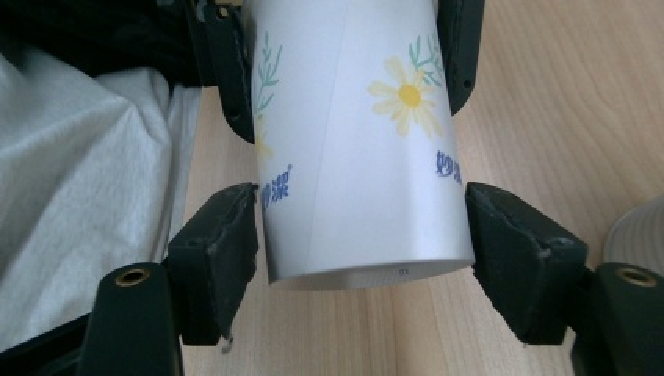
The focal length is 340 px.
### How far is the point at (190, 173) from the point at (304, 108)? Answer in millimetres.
~160 millimetres

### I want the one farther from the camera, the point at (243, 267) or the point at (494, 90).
The point at (494, 90)

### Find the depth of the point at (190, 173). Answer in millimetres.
~216 millimetres

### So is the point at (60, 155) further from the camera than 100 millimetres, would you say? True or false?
True

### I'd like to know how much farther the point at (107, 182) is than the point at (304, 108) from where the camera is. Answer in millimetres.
~116 millimetres

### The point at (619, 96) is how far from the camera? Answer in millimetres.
~200 millimetres

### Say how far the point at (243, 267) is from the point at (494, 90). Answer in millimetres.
~197 millimetres

